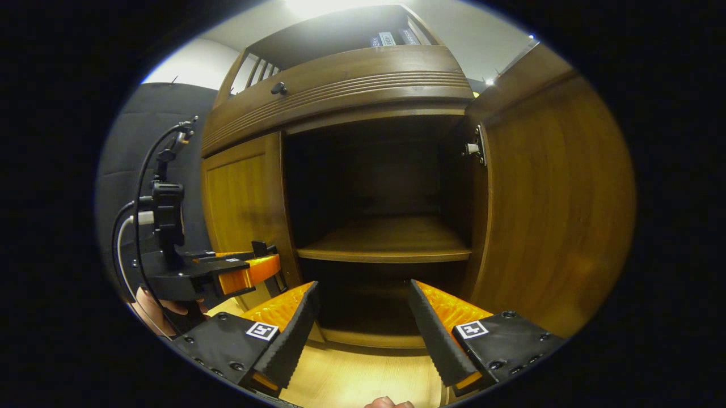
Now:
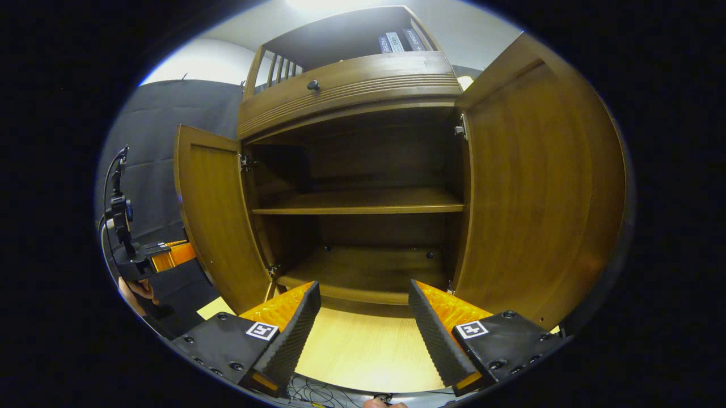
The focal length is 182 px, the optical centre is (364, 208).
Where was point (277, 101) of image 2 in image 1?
[242, 110]
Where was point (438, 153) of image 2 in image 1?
[436, 174]
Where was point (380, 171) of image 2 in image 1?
[368, 196]
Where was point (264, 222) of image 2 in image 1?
hidden
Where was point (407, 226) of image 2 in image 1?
hidden
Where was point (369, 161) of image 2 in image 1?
[355, 183]
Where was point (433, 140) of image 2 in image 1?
[431, 158]
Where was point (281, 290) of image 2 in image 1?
hidden
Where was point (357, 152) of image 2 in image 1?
[341, 172]
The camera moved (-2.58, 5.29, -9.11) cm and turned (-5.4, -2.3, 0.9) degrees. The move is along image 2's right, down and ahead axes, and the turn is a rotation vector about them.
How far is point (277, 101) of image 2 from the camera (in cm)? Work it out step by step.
Match in image 1: (242, 110)
Lens distortion: too large to triangulate
Depth by eye ≈ 32.6 cm
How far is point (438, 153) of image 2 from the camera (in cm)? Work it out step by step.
Match in image 1: (436, 174)
Lens distortion: too large to triangulate
Depth by eye ≈ 55.7 cm
